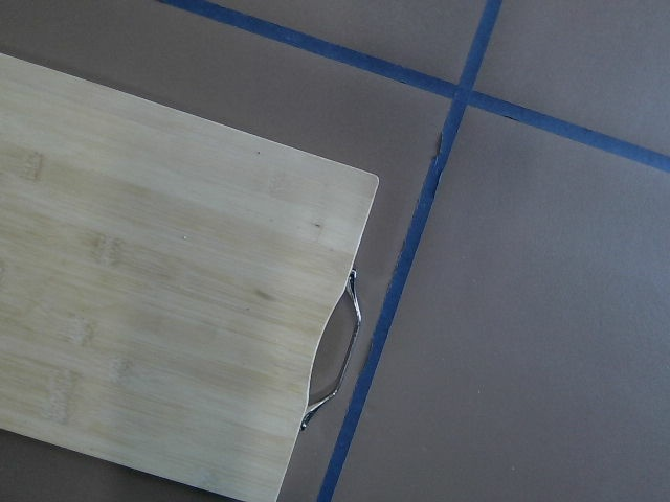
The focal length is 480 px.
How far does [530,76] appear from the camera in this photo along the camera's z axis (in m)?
0.332

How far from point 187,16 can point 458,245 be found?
241mm

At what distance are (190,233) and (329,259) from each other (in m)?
0.095

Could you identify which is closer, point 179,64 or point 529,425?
point 179,64

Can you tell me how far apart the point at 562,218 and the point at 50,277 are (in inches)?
13.85

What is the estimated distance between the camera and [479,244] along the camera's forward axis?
1.112 feet

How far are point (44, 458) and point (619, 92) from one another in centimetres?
47.6

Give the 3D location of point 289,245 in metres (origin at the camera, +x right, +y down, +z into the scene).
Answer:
(-0.032, -0.003, 0.326)

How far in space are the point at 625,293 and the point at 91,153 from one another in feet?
1.247

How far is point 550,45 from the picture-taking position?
0.331 metres

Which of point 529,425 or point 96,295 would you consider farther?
point 529,425

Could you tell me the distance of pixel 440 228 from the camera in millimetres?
338

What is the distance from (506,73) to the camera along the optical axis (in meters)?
0.332

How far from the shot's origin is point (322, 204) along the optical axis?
0.326 meters

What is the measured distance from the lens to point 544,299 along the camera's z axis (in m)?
0.343

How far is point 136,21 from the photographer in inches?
12.79

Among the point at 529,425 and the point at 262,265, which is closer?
the point at 262,265

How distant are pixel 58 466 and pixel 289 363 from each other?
0.180 meters

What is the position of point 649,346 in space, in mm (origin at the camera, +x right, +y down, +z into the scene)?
(225, 70, 346)

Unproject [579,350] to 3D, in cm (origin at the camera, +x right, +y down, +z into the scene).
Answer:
(17.4, 7.3, 34.5)

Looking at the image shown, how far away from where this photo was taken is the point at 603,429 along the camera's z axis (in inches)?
13.75
